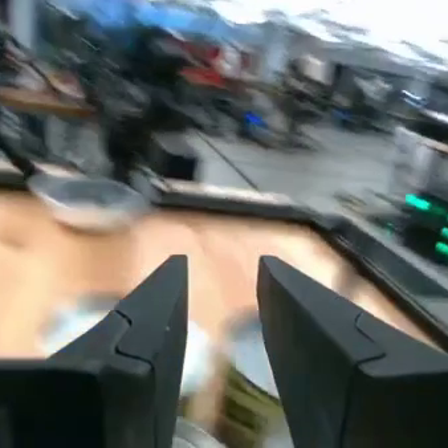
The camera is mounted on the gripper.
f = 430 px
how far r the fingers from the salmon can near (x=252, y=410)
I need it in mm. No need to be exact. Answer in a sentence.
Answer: From the fingertips, the distance to the salmon can near (x=252, y=410) comes to 85 millimeters.
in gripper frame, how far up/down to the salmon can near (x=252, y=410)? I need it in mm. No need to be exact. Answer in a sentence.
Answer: The up/down move of the end effector in its own frame that lines it up with the salmon can near (x=252, y=410) is 77 millimeters down.
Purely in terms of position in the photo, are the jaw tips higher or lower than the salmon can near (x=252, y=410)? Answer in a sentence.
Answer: In the photo, the jaw tips appear higher than the salmon can near (x=252, y=410).
